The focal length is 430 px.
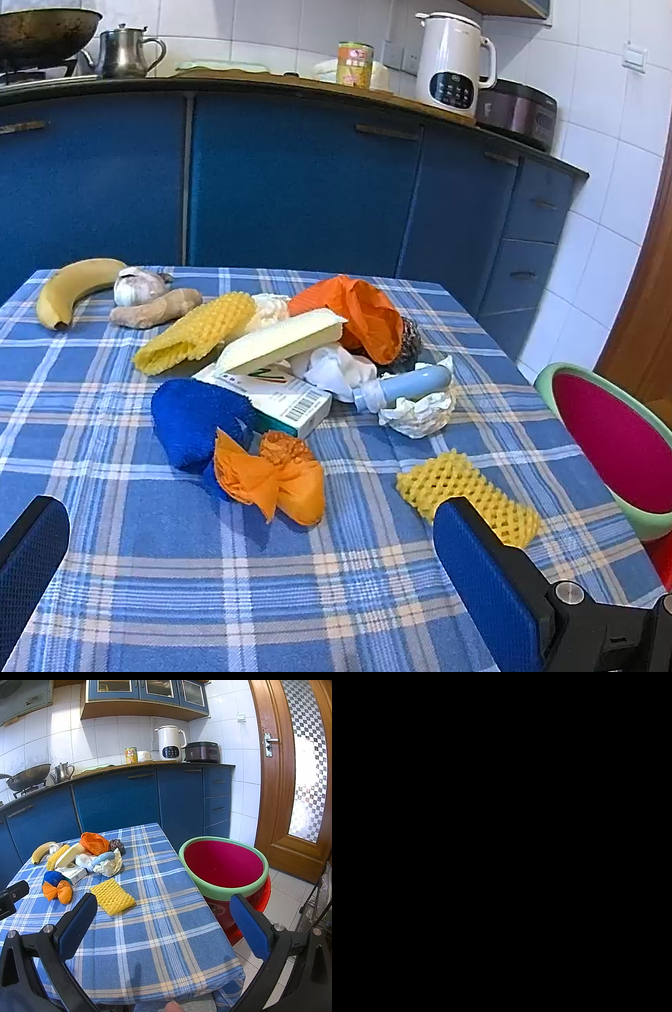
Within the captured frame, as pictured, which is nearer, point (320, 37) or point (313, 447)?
point (313, 447)

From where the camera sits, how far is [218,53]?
942 mm

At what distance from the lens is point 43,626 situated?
133 millimetres

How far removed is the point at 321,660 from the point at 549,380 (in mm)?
380

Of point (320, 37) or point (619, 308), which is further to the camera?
point (619, 308)

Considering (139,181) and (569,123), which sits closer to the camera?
(139,181)

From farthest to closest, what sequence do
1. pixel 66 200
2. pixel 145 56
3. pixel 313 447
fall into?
pixel 145 56
pixel 66 200
pixel 313 447

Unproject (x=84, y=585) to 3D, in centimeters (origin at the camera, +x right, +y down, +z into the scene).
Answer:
(-11.9, 12.2, 16.0)

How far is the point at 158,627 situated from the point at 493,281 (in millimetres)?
1213

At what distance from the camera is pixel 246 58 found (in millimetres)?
992

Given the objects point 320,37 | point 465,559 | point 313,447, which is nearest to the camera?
point 465,559

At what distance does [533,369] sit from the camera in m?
1.530

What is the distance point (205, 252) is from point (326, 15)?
0.919 metres

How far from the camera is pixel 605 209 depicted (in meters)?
1.184

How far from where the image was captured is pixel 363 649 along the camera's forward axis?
16.8 cm

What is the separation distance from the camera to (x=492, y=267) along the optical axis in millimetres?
1163

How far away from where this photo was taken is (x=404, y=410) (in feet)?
0.939

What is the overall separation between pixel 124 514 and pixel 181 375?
0.136 meters

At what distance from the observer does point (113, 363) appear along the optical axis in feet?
1.051

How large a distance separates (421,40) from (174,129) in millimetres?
1129

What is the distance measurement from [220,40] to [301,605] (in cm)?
120.7

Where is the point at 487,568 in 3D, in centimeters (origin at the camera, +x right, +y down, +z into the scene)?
(3.6, 4.9, 8.2)

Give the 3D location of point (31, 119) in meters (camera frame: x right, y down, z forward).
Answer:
(-0.381, -0.304, 0.419)
